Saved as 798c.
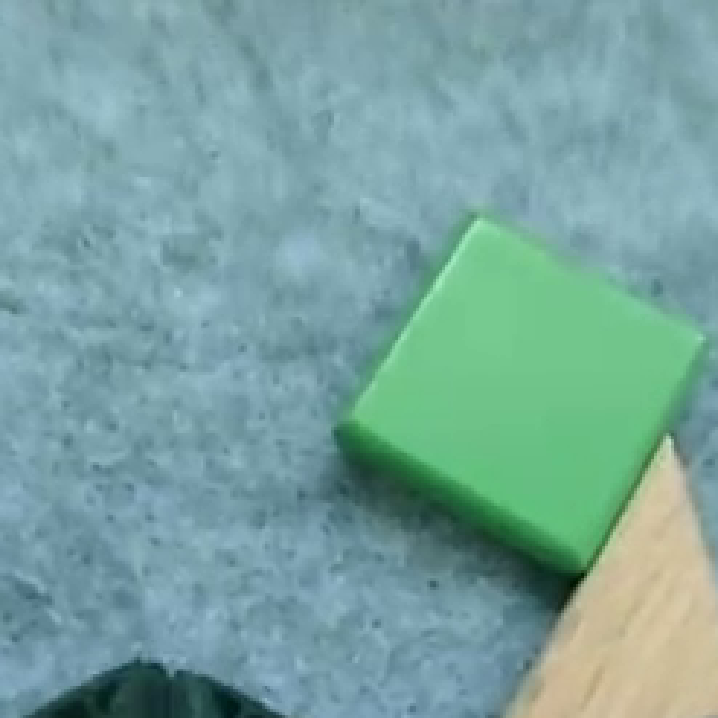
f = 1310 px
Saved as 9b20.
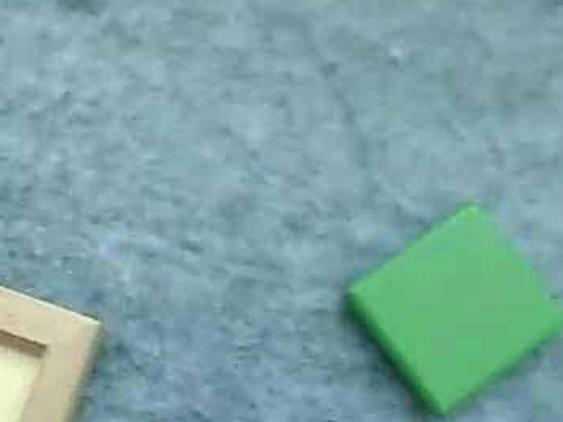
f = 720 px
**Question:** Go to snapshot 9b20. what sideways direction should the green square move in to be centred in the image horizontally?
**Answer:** left

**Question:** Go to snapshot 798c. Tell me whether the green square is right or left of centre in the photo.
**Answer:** right

